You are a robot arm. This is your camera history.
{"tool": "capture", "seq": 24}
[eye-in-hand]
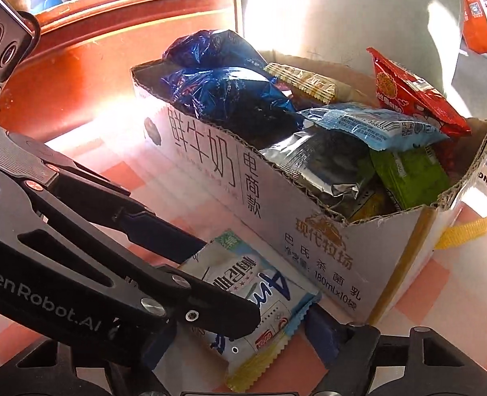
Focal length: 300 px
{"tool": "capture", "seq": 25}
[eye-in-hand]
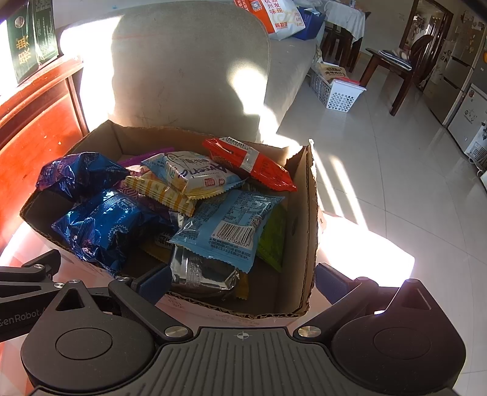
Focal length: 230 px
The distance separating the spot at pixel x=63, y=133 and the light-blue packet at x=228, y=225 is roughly 339 mm.
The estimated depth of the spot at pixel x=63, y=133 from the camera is 275 mm.
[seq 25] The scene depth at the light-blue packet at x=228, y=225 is 175 mm.
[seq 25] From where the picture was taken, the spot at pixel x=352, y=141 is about 1033 mm away.
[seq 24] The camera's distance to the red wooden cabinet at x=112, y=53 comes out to 339 mm.
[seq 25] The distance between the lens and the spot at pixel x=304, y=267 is 159 mm.
